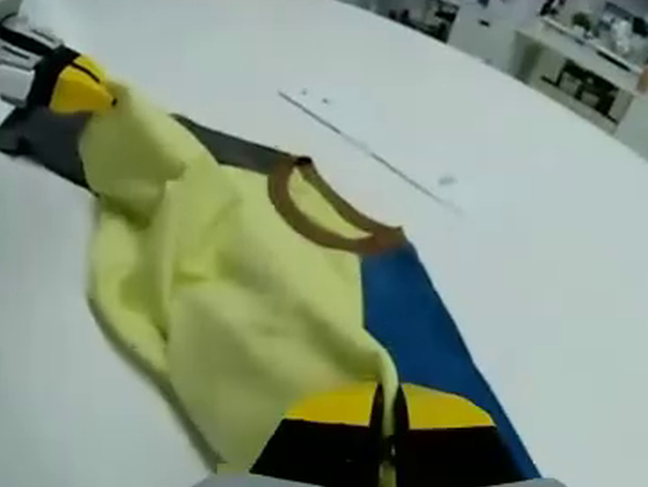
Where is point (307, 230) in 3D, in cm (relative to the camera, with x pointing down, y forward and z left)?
(-0.9, 29.5, 1.2)

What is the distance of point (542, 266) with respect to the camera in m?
0.309

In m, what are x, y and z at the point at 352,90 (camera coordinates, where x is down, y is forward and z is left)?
(-0.211, 0.500, -0.037)

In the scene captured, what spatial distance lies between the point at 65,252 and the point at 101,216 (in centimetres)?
4.1

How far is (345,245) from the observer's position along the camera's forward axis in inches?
11.48

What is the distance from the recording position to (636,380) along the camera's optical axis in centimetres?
22.5

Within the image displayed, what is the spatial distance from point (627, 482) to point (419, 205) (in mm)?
301

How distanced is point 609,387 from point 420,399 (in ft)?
0.778

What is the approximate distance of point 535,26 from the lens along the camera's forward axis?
1756mm

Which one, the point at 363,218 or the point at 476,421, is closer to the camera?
the point at 476,421

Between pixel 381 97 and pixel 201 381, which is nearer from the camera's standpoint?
pixel 201 381

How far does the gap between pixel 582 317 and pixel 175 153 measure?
1.126ft

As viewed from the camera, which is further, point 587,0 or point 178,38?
point 587,0

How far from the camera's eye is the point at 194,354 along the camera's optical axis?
0.186 metres

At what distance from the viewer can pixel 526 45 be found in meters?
1.930

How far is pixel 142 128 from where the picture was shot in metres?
0.231

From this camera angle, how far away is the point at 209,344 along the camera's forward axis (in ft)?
0.605

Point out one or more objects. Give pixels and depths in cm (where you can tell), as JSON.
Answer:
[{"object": "yellow cloth", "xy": [236, 284]}, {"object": "flat white strip", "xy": [370, 150], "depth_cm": 39.9}, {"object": "blue panel", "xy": [426, 329], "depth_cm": 24.5}]
